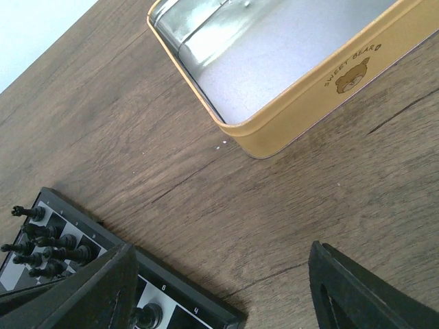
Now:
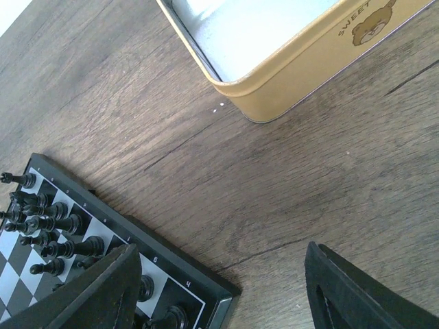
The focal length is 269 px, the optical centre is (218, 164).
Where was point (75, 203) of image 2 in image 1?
[83, 235]
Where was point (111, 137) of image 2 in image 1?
[120, 172]
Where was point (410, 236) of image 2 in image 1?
[398, 258]
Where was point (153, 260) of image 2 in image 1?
[161, 288]
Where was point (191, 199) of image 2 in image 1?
[196, 229]
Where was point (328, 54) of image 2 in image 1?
[317, 100]
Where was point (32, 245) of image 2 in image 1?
[38, 278]
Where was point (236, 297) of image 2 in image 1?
[243, 323]
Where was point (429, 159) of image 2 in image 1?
[408, 189]
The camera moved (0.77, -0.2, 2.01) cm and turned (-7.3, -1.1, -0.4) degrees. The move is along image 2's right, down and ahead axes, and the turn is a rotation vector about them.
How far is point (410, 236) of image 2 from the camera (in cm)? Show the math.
Match in image 1: (398, 258)
Lens distortion: small
Corrected for the turn = (398, 258) rotated by (7.3, 1.1, 0.4) degrees = (398, 223)
Shift in y = 223 − 236 = -13 px
Pixels from centre = 223 − 164 = 59 px
Depth = (focal length × move down − pixels from centre × move ahead) ÷ shift = (269 × (-0.2) − 59 × 2.01) ÷ (-13) = (-53.8 − 118.59) ÷ (-13) = -172.39 ÷ (-13) = 13.3 cm
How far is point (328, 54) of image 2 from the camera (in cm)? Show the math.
Match in image 1: (317, 100)
Lens distortion: small
Corrected for the turn = (317, 100) rotated by (7.3, 1.1, 0.4) degrees = (328, 63)
Shift in y = 63 − 54 = 9 px, too small to triangulate
Depth ≈ 15.4 cm
